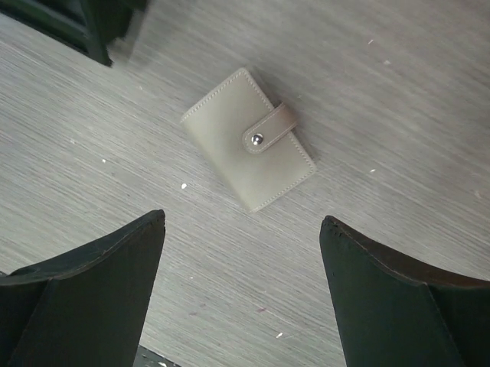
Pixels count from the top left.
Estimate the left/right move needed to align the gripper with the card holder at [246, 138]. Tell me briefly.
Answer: Probably 0.1 inches to the right.
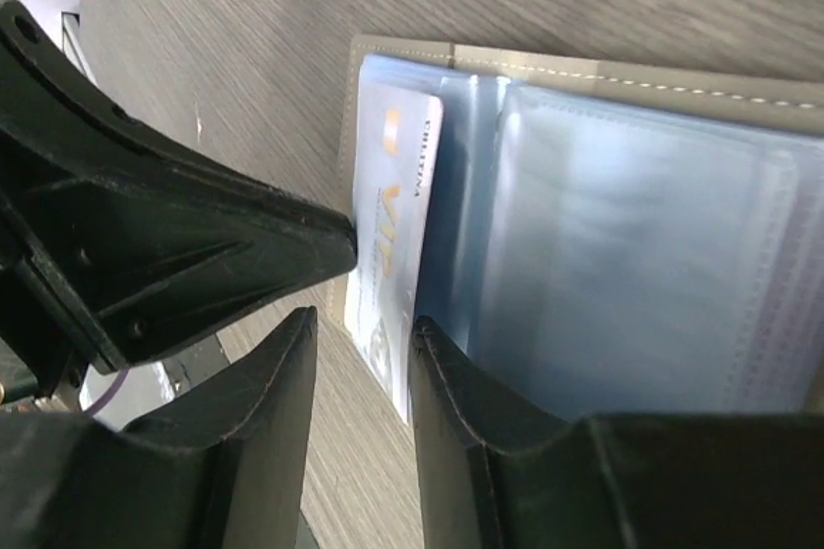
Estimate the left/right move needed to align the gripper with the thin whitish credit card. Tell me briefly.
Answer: Probably 0.4 inches to the right.
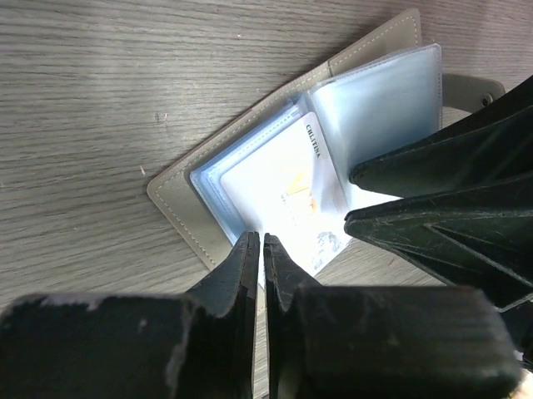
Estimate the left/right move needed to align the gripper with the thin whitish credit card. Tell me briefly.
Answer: Probably 0.5 inches to the right.
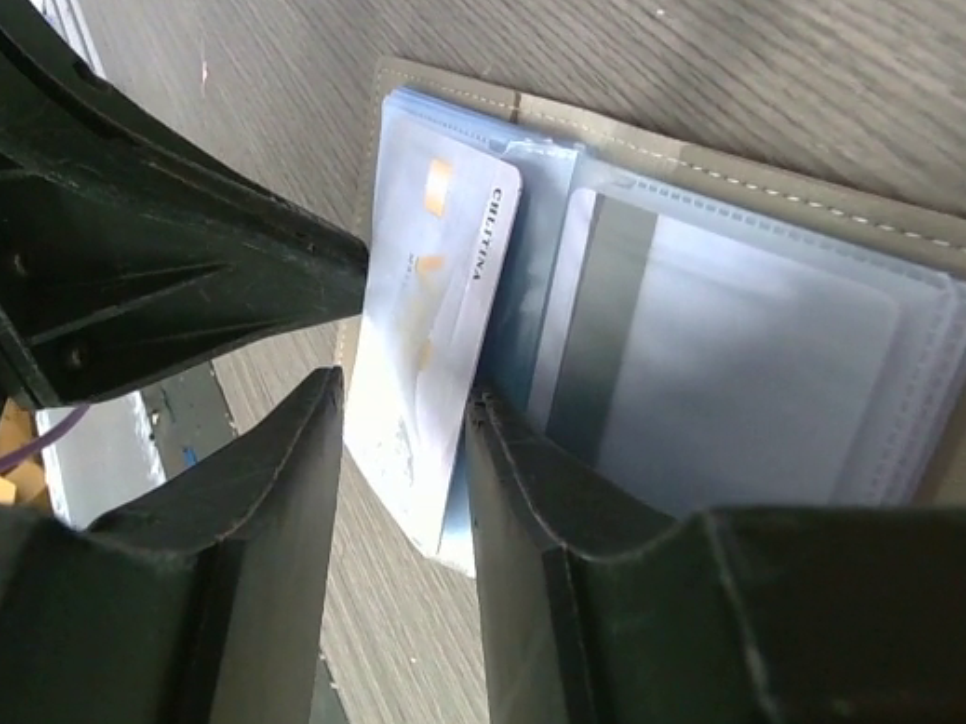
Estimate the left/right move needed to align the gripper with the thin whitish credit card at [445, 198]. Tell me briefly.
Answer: Probably 0.4 inches to the right.
